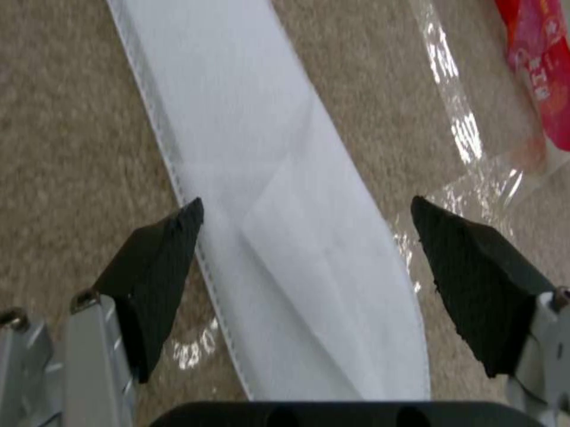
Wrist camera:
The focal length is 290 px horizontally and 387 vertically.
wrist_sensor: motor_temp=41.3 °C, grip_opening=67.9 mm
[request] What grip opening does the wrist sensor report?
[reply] The reported grip opening is 67.9 mm.
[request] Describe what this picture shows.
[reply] A flat white strip with a stitched-looking edge lies on a speckled brown surface between two dark gripper fingers, with clear plastic and a red wrapper at the upper right.
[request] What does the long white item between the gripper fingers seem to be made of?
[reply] Thin fabric or paper-like material
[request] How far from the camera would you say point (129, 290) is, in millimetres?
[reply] Estimated at 75mm.
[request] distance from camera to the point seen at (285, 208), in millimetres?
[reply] 156mm.
